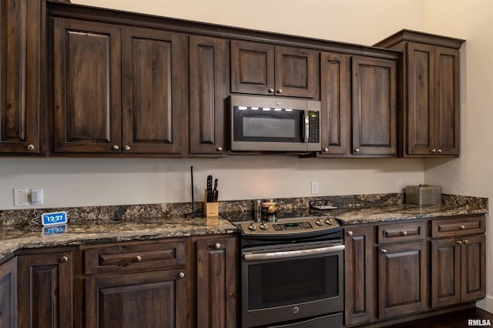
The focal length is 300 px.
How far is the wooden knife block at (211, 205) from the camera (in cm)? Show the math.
Edge pixels: (206, 190), (206, 218)
True size: about 21.9 cm
Size in the image = 218 - 190 = 28 px
Distance from the camera = focal length * true size / size in the image = 300 * 21.9 / 28 = 234.6 cm
